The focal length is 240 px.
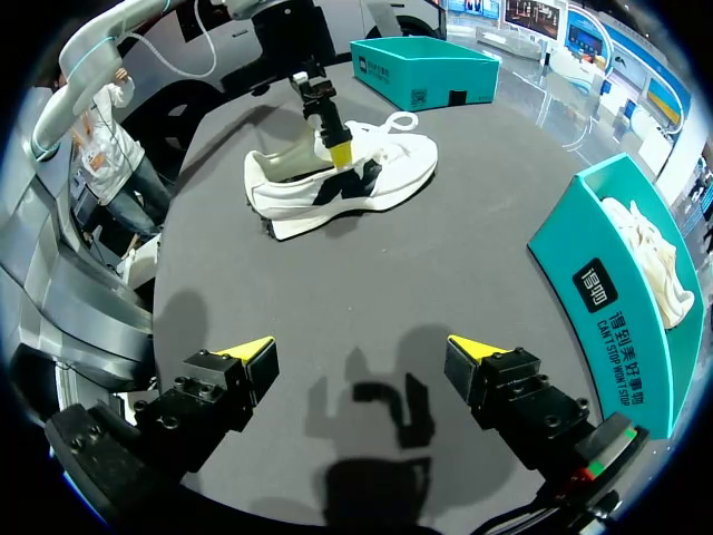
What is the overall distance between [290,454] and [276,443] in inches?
0.81

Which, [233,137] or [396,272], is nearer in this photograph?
[396,272]

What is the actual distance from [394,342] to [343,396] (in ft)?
0.27

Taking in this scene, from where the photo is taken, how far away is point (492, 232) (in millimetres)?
299

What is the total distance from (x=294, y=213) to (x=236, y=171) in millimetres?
266

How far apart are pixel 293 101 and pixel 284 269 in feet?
1.89

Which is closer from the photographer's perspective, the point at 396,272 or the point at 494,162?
the point at 396,272

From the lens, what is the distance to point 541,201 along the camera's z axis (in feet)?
1.04

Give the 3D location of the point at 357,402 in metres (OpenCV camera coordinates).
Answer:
(-0.005, 0.157, 0.218)

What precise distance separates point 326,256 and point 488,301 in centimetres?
21.4

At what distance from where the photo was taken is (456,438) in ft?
0.60

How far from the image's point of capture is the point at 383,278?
0.942ft

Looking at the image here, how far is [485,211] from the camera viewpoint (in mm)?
318

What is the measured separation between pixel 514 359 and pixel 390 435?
19.7 centimetres

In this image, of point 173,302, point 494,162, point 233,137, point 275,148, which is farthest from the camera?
point 233,137

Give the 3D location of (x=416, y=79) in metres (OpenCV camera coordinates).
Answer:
(0.119, -0.386, 0.401)

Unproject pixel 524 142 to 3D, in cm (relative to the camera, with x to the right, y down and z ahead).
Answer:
(37.1, -26.1, 39.8)

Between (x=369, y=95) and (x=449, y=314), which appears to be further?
(x=369, y=95)

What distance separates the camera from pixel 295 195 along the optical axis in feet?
0.91

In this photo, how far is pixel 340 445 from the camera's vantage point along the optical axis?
19.5 cm

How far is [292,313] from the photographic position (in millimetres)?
277

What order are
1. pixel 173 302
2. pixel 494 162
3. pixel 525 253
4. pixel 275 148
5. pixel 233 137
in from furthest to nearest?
pixel 233 137
pixel 275 148
pixel 494 162
pixel 173 302
pixel 525 253

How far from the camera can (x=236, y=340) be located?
10.42 inches
